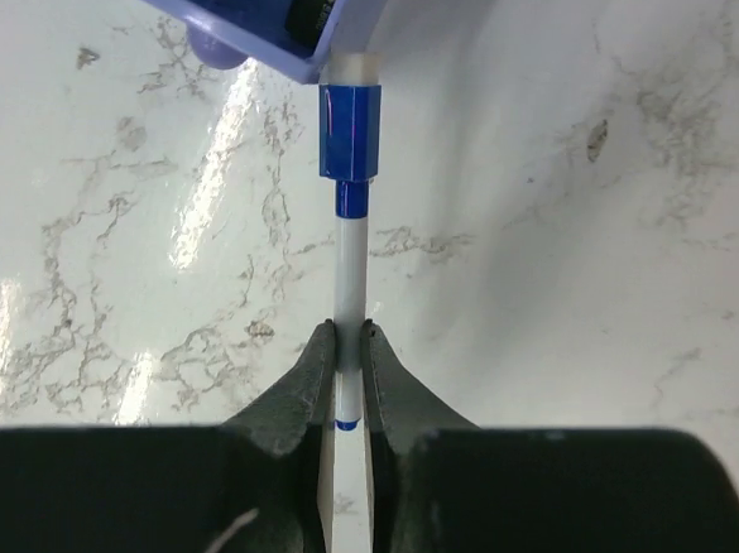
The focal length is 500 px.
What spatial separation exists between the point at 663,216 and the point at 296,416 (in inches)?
6.14

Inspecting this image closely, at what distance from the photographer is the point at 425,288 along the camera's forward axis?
0.198 m

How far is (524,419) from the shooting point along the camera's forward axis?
21.1 cm

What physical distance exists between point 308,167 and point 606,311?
126 millimetres

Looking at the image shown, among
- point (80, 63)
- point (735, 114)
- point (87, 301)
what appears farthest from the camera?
point (87, 301)

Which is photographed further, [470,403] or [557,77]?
[470,403]

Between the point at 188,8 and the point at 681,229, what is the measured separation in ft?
0.562

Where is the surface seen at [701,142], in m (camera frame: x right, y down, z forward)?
(0.111, -0.045, 0.166)

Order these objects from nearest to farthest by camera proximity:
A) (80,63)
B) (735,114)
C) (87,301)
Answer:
1. (735,114)
2. (80,63)
3. (87,301)

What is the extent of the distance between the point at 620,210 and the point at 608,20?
2.48 inches

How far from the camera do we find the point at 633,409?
7.99 inches

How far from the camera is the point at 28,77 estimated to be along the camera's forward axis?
0.191 metres

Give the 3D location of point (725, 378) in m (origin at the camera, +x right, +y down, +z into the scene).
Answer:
(0.137, 0.039, 0.193)

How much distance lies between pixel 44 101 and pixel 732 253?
0.268 m

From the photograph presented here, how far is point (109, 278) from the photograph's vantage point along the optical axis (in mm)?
217

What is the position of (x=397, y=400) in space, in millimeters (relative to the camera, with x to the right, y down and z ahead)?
(5, 22, 89)

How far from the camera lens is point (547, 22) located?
16.0cm

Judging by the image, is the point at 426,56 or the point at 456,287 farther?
the point at 456,287

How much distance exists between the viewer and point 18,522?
30 mm

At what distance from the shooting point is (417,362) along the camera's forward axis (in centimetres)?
20.9

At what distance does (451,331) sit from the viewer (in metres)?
0.202

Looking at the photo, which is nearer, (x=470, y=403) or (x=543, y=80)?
(x=543, y=80)

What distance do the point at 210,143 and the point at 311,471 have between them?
149mm
